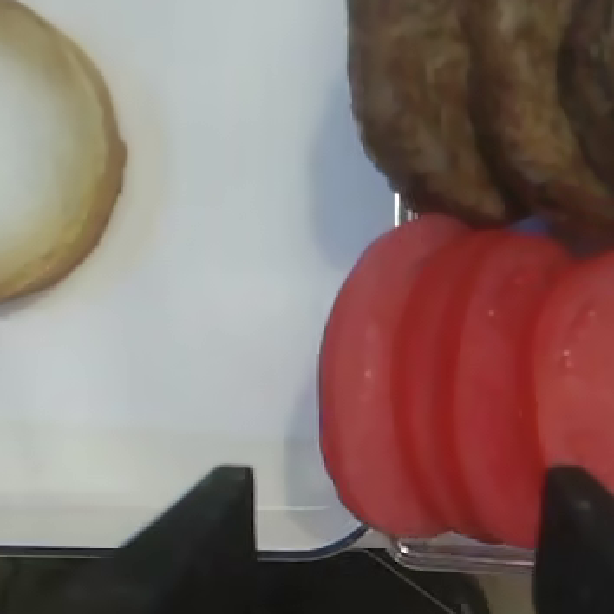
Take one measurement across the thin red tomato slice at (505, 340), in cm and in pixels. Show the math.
Actual size: about 7.6 cm
Opposite edges: (481, 527), (520, 233)
Size in the image = sqrt((520 - 481)^2 + (527 - 233)^2) = 297 px
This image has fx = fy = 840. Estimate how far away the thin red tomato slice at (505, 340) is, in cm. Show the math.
Distance = focal length * actual size / size in the image = 840 * 7.6 / 297 = 21.5 cm
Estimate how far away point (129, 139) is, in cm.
27.7
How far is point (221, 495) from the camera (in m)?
0.105
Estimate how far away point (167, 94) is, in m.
0.277
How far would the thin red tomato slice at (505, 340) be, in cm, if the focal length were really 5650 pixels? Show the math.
Distance = focal length * actual size / size in the image = 5650 * 7.6 / 297 = 144.6 cm
